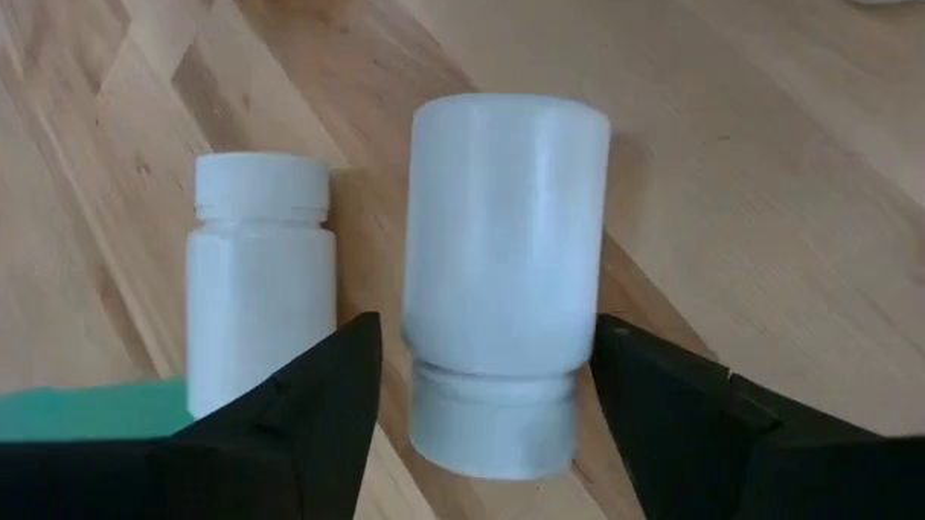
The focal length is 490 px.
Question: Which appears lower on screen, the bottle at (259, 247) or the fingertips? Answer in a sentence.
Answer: In the photo, the fingertips appear lower than the bottle at (259, 247).

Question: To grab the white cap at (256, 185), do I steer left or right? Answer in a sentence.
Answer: To center on the white cap at (256, 185), the arm must translate left.

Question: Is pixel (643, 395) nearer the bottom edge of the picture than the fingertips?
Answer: Yes.

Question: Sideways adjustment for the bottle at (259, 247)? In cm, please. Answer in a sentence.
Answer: The arm's lateral step to align the jaws with the bottle at (259, 247) is 5.7cm left.

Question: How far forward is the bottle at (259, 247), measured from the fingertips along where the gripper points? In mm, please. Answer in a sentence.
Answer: The gripper's remaining advance to be level with the bottle at (259, 247) is 20mm.

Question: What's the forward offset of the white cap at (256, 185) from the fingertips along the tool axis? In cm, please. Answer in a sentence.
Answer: Ignoring sideways offset, the white cap at (256, 185) is ahead of the fingertips along the gripper's pointing direction by 2.5cm.

